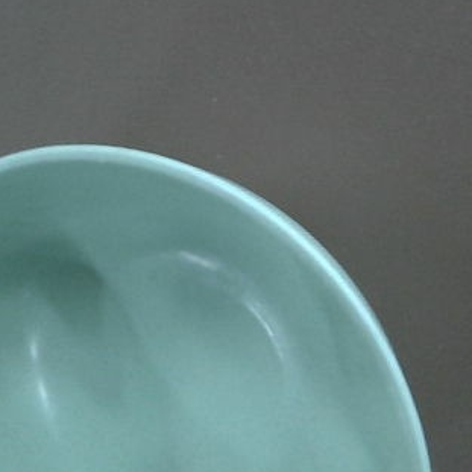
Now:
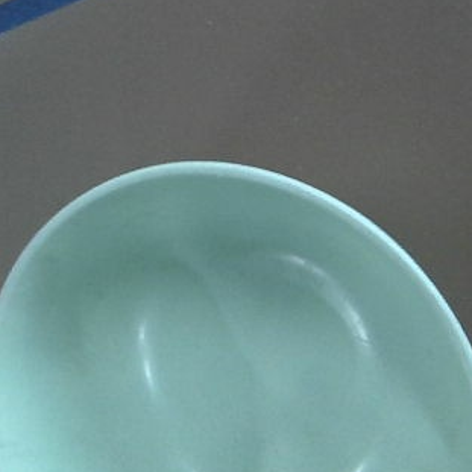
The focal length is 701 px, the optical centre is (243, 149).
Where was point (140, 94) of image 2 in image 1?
[40, 73]
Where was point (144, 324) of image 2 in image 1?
[39, 336]
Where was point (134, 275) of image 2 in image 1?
[28, 280]
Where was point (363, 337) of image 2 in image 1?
[288, 351]
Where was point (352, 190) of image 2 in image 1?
[278, 180]
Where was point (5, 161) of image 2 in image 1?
out of view
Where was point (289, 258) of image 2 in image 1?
[204, 259]
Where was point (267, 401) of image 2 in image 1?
[181, 423]
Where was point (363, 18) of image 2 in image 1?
out of view
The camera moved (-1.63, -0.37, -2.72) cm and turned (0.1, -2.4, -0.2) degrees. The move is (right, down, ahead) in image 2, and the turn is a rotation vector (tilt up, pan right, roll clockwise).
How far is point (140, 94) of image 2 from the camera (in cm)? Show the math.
In image 1: (40, 73)
Lens distortion: small
With the camera's turn undone = (40, 73) rotated by (-0.1, 2.4, 0.2) degrees = (72, 74)
Shift in x = 72 - 140 = -68 px
Pixels from centre = 72 - 243 = -171 px
Depth = (focal length * move right - pixels from centre * move ahead) / shift = (701 * (-1.63) - (-171) * (-2.72)) / (-68) = (-1142.63 - 465.12) / (-68) = -1607.75 / (-68) = 23.6 cm
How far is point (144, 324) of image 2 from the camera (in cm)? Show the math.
In image 1: (39, 336)
Lens distortion: small
With the camera's turn undone = (39, 336) rotated by (-0.1, 2.4, 0.2) degrees = (70, 335)
Shift in x = 70 - 144 = -74 px
Pixels from centre = 70 - 243 = -173 px
Depth = (focal length * move right - pixels from centre * move ahead) / shift = (701 * (-1.63) - (-173) * (-2.72)) / (-74) = (-1142.63 - 470.56) / (-74) = -1613.19 / (-74) = 21.8 cm
